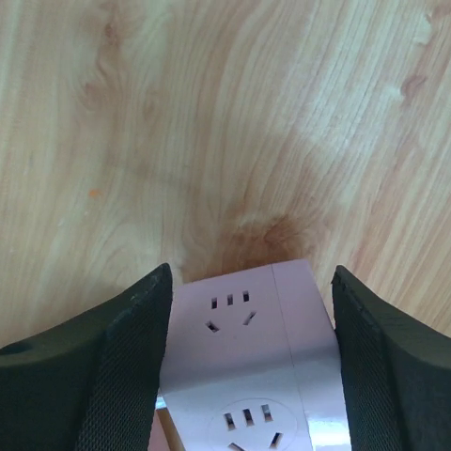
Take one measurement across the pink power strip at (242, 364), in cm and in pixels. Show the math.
Physical size: about 5.4 cm
Endpoints: (160, 375), (339, 353)
Size in the image = sqrt((339 - 160)^2 + (375 - 353)^2) = 180 px
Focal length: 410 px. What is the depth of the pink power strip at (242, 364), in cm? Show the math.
Depth = focal length * physical size / size in the image = 410 * 5.4 / 180 = 12.3 cm
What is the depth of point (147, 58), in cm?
15.5
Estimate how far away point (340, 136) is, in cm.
17.0
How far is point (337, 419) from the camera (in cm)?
12.7
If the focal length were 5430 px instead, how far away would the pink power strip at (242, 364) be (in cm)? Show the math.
Depth = focal length * physical size / size in the image = 5430 * 5.4 / 180 = 162.9 cm
